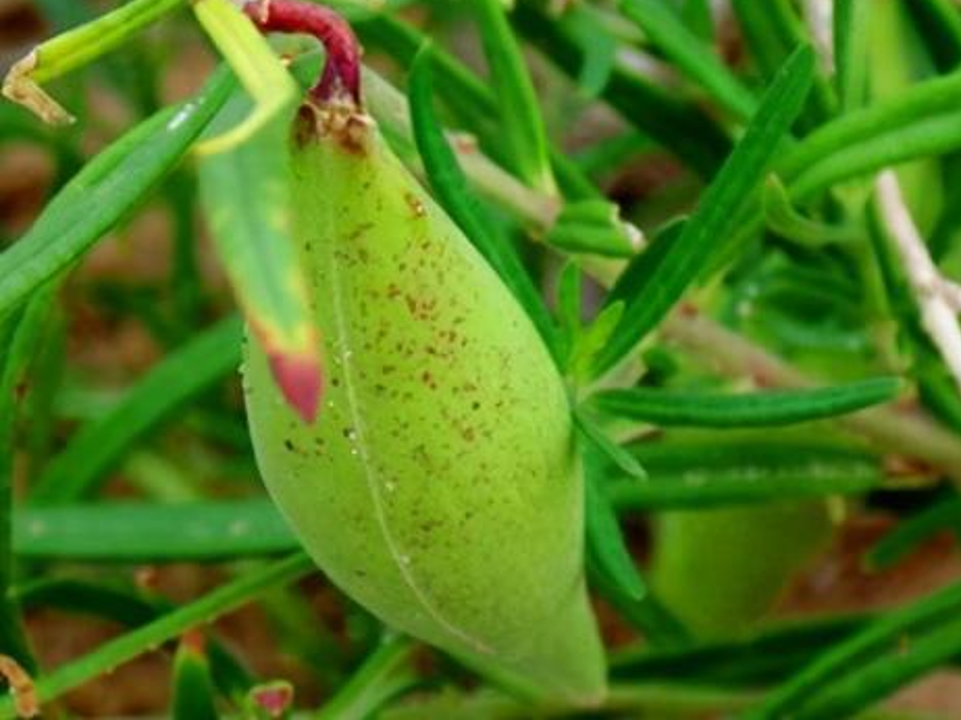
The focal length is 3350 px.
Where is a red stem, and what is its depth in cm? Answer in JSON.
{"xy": [319, 30], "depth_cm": 31.4}
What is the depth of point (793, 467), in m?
0.485
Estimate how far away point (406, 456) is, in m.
0.343
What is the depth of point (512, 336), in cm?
34.7
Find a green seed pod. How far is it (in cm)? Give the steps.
Position in the image: (427, 429)
Edges: (310, 109), (523, 691)
Apparent size = √((523 - 310)² + (691 - 109)²) = 620 px
True size ≈ 6.4 cm
Depth = focal length × true size / apparent size = 3350 × 6.4 / 620 = 34.6 cm
